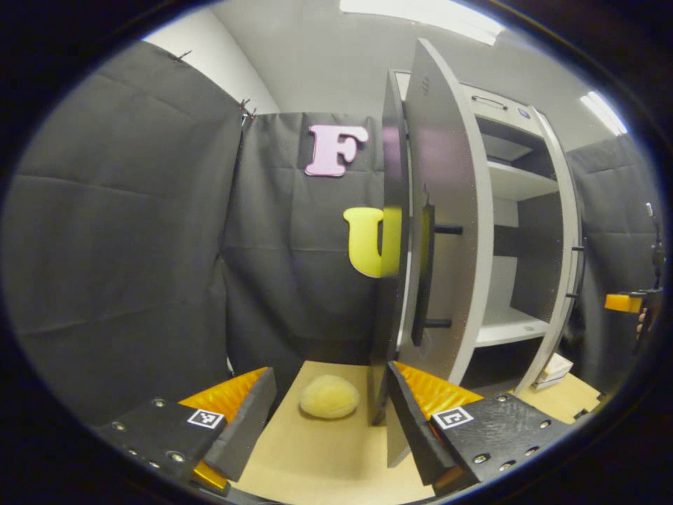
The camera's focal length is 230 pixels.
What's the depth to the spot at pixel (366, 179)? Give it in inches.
approximately 36.5in
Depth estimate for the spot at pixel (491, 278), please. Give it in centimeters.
approximately 65.4cm
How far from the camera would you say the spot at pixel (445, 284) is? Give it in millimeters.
approximately 239mm
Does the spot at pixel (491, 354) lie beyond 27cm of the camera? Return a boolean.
true
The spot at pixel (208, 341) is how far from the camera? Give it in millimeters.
approximately 701mm
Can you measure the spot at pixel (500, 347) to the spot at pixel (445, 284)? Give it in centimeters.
approximately 77.9cm
